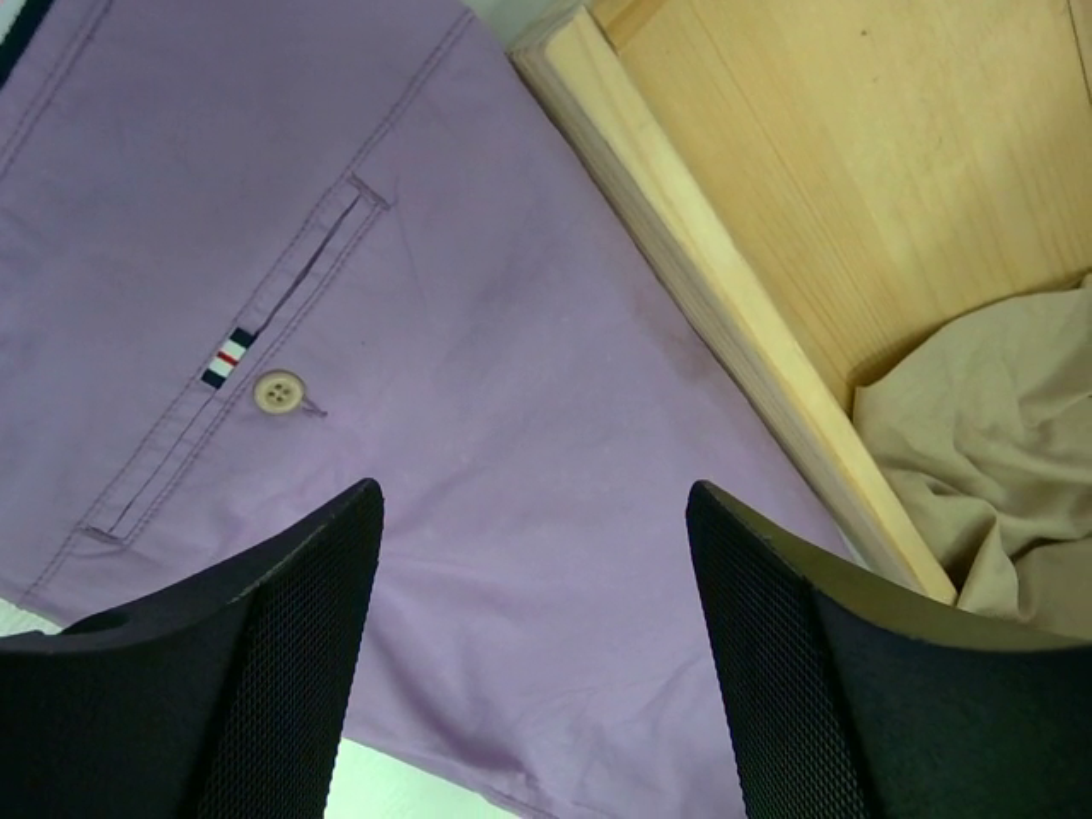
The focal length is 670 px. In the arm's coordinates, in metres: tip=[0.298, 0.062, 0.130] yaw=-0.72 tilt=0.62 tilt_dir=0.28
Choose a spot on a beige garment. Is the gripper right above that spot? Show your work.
Beige garment: pixel (990, 446)
Spot straight below the gripper: (436, 376)
Offset right in the image ≈ 0.300 m
Offset up in the image ≈ -0.072 m
Image right, in the arm's axes = (cos(yaw), sin(yaw)) = (cos(-0.72), sin(-0.72)) = (0.752, -0.659)
Image up, in the arm's axes = (-sin(yaw), cos(yaw)) = (0.659, 0.752)
Move = offset right * image right + offset up * image up = 0.300 * (0.752, -0.659) + (-0.072) * (0.659, 0.752) = (0.178, -0.252) m
Goal = tip + move = (0.298, 0.062) + (0.178, -0.252) = (0.476, -0.190) m
Distance to move = sqrt(0.178^2 + (-0.252)^2) = 0.309 m
Lined up (within 0.02 m)? 0.309 >= 0.02, so no
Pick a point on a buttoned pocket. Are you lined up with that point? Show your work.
Buttoned pocket: pixel (241, 401)
Spot straight below the gripper: (436, 376)
Offset right in the image ≈ -0.062 m
Offset up in the image ≈ -0.002 m
Image right, in the arm's axes = (cos(yaw), sin(yaw)) = (cos(-0.72), sin(-0.72)) = (0.752, -0.659)
Image up, in the arm's axes = (-sin(yaw), cos(yaw)) = (0.659, 0.752)
Move = offset right * image right + offset up * image up = -0.062 * (0.752, -0.659) + (-0.002) * (0.659, 0.752) = (-0.048, 0.039) m
Goal = tip + move = (0.298, 0.062) + (-0.048, 0.039) = (0.250, 0.101) m
Distance to move = sqrt((-0.048)^2 + 0.039^2) = 0.062 m
Lined up (within 0.02 m)? 0.062 >= 0.02, so no
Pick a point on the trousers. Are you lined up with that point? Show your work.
Trousers: pixel (463, 512)
Spot straight below the gripper: (436, 376)
Offset right in the image ≈ 0.008 m
Offset up in the image ≈ -0.057 m
Image right, in the arm's axes = (cos(yaw), sin(yaw)) = (cos(-0.72), sin(-0.72)) = (0.752, -0.659)
Image up, in the arm's axes = (-sin(yaw), cos(yaw)) = (0.659, 0.752)
Move = offset right * image right + offset up * image up = 0.008 * (0.752, -0.659) + (-0.057) * (0.659, 0.752) = (-0.032, -0.048) m
Goal = tip + move = (0.298, 0.062) + (-0.032, -0.048) = (0.266, 0.014) m
Distance to move = sqrt((-0.032)^2 + (-0.048)^2) = 0.058 m
Lined up (within 0.02 m)? 0.058 >= 0.02, so no
